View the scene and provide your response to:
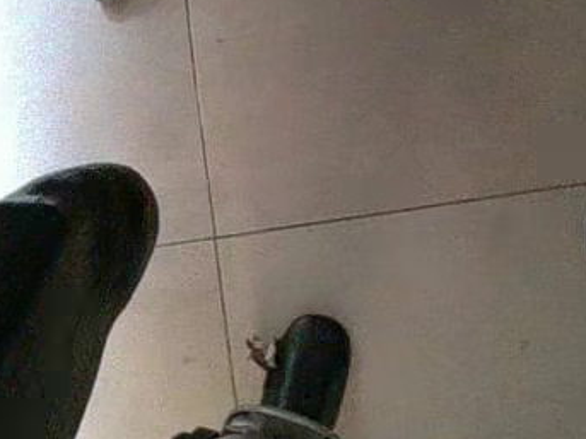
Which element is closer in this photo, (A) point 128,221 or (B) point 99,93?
(A) point 128,221

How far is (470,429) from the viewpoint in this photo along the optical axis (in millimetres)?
620

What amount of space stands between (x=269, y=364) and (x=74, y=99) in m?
0.31

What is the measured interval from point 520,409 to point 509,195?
0.610 ft

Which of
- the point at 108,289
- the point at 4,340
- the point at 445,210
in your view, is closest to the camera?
the point at 4,340

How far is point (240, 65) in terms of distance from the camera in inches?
25.69

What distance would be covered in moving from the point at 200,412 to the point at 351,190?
241 mm

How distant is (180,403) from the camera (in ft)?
2.13

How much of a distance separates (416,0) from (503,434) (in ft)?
1.31

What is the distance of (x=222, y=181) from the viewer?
65.3 centimetres

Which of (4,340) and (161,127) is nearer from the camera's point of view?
(4,340)

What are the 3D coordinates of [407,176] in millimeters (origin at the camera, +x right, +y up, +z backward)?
(105, 40, -633)

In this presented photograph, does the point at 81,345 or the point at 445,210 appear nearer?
the point at 81,345

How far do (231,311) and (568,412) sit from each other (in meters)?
0.31

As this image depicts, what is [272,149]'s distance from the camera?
0.65 meters

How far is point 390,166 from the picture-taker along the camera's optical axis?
63.5 cm

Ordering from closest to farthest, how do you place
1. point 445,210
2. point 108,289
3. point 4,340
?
point 4,340
point 108,289
point 445,210

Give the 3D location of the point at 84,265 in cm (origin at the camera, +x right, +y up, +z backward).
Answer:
(-2.3, -0.5, -8.0)

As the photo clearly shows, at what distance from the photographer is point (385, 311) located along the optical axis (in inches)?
24.91

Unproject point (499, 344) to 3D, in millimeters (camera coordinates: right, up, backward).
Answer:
(183, -109, -620)

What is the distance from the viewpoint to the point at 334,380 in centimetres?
62.5

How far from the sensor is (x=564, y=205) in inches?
24.30

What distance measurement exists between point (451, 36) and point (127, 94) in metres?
0.31
